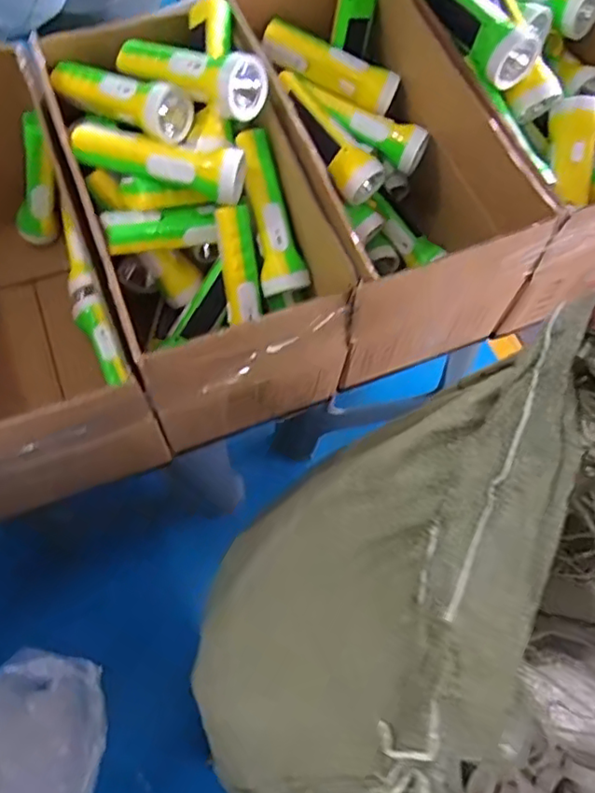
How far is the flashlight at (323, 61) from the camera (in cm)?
70.2
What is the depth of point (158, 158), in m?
0.568
